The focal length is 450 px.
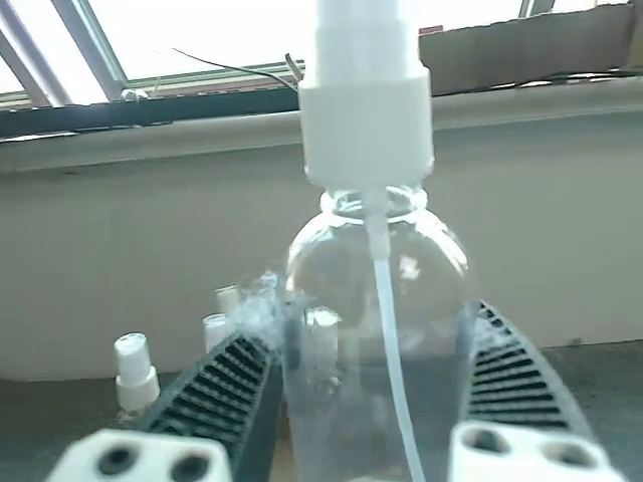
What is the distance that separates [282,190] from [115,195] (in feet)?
0.588

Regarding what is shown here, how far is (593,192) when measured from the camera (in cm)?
43.1

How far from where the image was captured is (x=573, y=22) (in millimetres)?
379

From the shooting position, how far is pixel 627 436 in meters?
0.348

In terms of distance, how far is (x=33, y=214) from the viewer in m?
0.494

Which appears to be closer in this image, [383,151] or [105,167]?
[383,151]

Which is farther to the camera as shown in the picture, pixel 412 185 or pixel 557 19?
pixel 557 19

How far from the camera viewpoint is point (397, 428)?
102 mm

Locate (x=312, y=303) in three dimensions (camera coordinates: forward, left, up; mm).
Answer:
(100, 2, -14)

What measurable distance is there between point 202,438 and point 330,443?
0.124ft

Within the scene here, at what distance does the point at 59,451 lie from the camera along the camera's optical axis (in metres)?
0.409

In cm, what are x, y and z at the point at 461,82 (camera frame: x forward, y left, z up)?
(40.2, -12.5, 13.9)

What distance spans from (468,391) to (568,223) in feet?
1.340

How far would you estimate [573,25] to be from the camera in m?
0.380

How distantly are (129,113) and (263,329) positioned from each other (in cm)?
37.2

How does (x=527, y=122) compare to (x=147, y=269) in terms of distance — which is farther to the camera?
(x=147, y=269)

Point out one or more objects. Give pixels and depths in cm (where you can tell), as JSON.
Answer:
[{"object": "held bottle", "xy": [377, 290], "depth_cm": 9.5}, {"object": "boxed bottles", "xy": [135, 370]}]

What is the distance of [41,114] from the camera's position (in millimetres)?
421
